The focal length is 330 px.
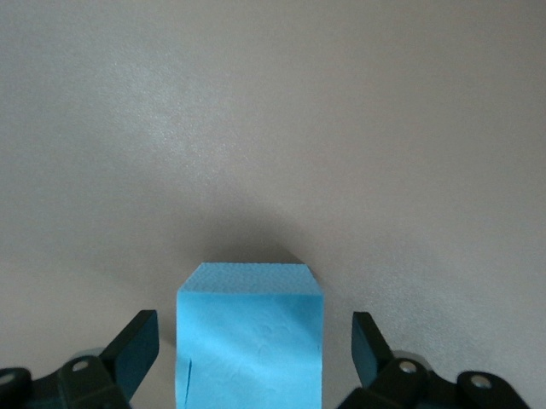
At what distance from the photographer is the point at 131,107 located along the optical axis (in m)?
0.182

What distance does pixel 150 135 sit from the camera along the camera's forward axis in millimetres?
184

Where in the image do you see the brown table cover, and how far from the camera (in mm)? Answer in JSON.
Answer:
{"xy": [273, 128], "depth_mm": 187}

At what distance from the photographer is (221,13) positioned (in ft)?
0.598

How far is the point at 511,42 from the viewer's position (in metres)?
0.190

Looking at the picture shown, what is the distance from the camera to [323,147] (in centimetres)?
18.9

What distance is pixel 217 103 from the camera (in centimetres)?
18.5

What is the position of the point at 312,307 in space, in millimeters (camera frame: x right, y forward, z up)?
(15, 132, -39)

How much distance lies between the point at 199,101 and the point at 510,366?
24.4 cm

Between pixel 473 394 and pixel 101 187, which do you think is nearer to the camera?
pixel 473 394

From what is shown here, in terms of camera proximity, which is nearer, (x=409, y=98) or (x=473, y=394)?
(x=473, y=394)

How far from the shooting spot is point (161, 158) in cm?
18.5

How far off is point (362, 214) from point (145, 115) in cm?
13.5

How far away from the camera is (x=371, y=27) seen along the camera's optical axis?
0.186 meters

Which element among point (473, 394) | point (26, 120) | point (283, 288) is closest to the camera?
point (473, 394)

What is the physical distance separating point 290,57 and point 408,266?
13.8cm

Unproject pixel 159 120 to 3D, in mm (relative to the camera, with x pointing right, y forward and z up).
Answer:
(-65, 183, 49)

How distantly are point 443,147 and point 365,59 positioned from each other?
68mm
